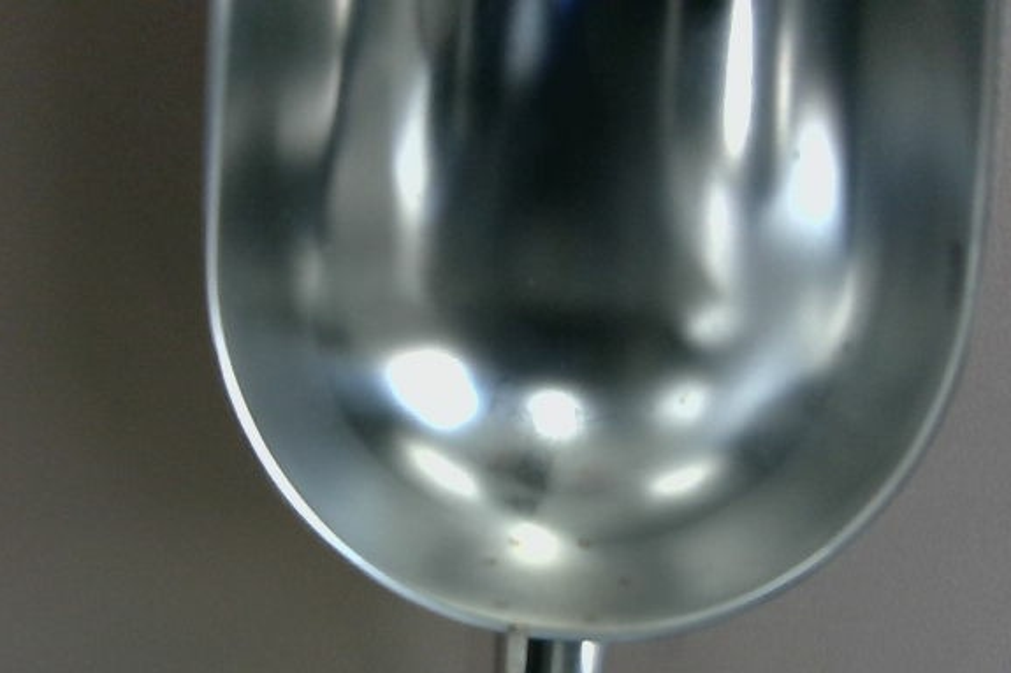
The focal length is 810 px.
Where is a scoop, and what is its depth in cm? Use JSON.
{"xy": [591, 285], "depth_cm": 12.9}
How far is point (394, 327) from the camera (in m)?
0.127
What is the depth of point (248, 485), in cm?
17.0
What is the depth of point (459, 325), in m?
0.128
